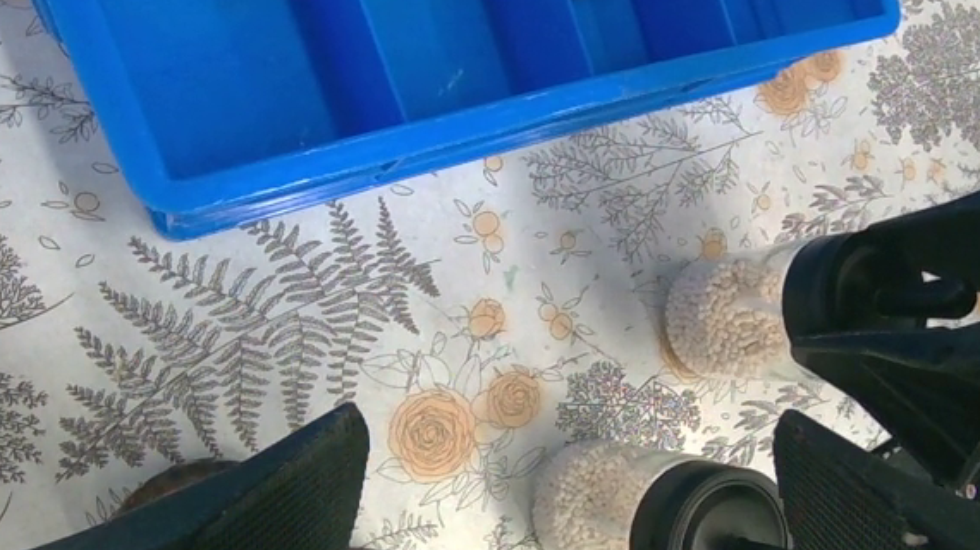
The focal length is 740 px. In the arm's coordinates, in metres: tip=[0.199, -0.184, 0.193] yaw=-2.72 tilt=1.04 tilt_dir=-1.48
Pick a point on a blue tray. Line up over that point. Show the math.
Blue tray: at (324, 50)
Where the gripper would land: (359, 400)
Offset right in the picture ≈ -0.022 m
Offset up in the picture ≈ 0.142 m
Picture right, in the arm's axes = (cos(yaw), sin(yaw)) = (cos(-2.72), sin(-2.72)) = (-0.912, -0.409)
Picture up, in the arm's axes = (-sin(yaw), cos(yaw)) = (0.409, -0.912)
Move = offset right × picture right + offset up × picture up = -0.022 × (-0.912, -0.409) + 0.142 × (0.409, -0.912) = (0.078, -0.121) m
Target = tip + move = (0.199, -0.184) + (0.078, -0.121) = (0.277, -0.305) m
Length of the move = √(0.078² + (-0.121)²) = 0.144 m
Already lined up (within 0.02 m)? 0.144 ≥ 0.02, so no
